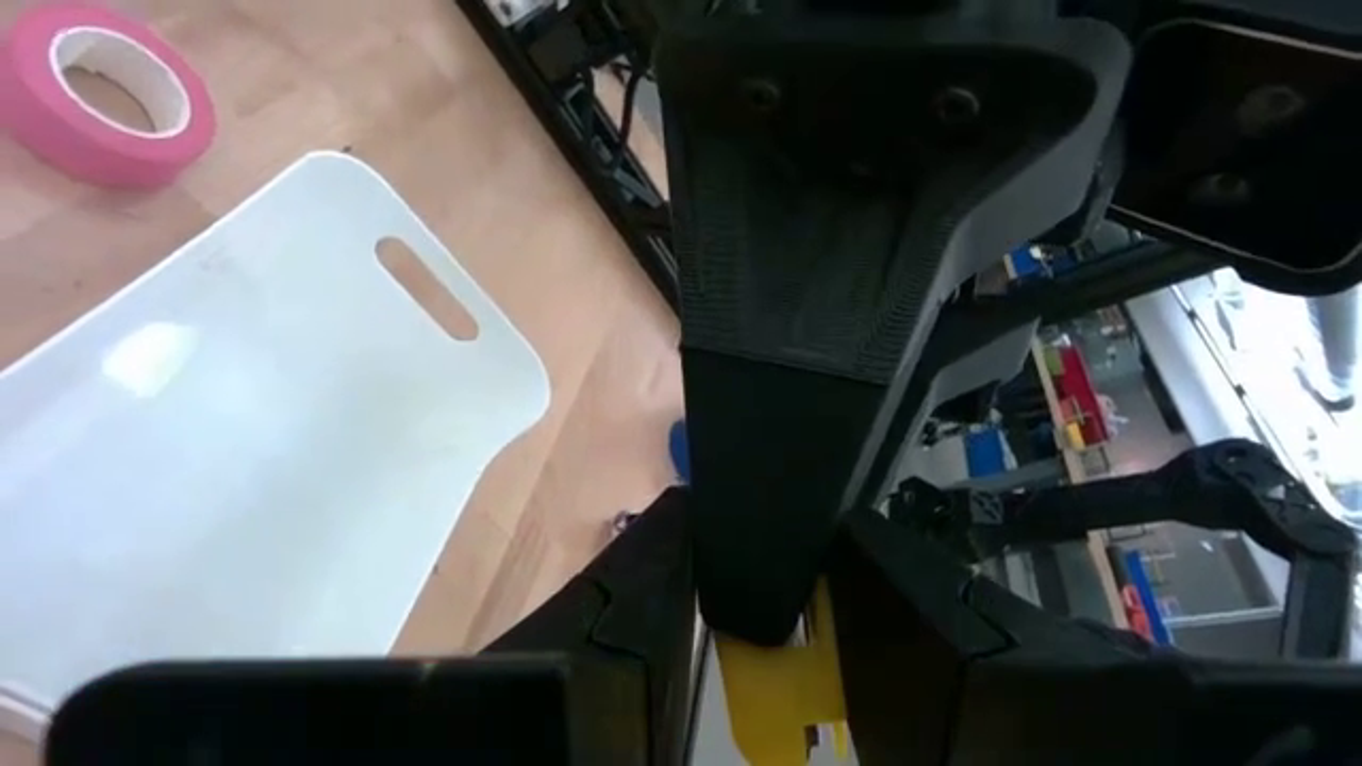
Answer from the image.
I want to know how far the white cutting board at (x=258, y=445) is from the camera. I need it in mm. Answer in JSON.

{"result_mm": 278}

